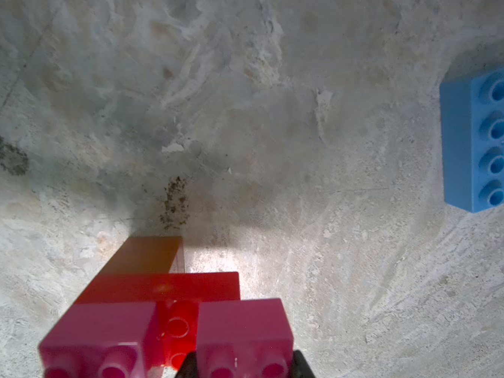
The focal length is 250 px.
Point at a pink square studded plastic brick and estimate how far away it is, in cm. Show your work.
Pixel: (245, 340)
Edges: (198, 363), (291, 359)
Apparent size = sqrt((291 - 198)**2 + (363 - 359)**2) = 93 px
Actual size ~ 3.0 cm
Distance from the camera = focal length * actual size / apparent size = 250 * 3.0 / 93 = 8.1 cm
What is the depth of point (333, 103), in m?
0.131
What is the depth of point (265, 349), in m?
0.080
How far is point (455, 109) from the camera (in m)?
0.125
